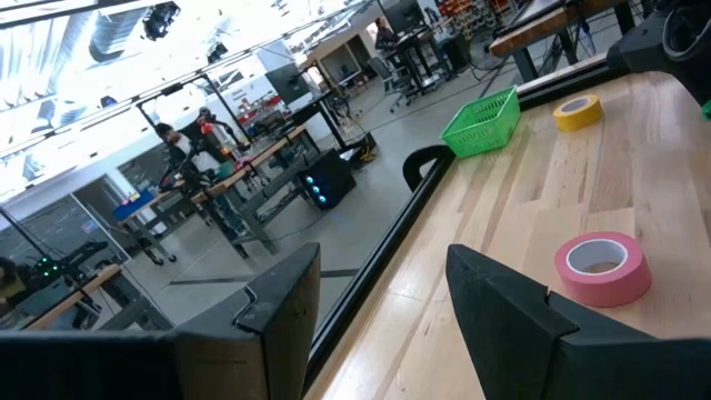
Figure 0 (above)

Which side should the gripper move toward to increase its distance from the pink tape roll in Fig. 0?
left
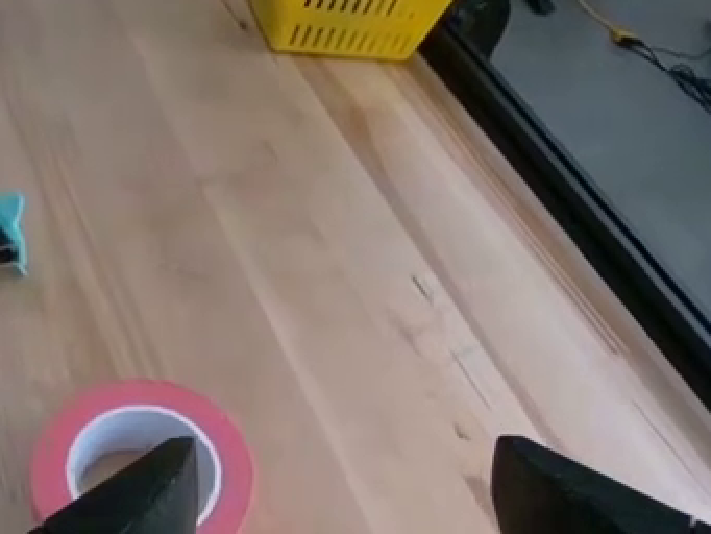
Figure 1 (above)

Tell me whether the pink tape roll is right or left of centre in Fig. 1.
left
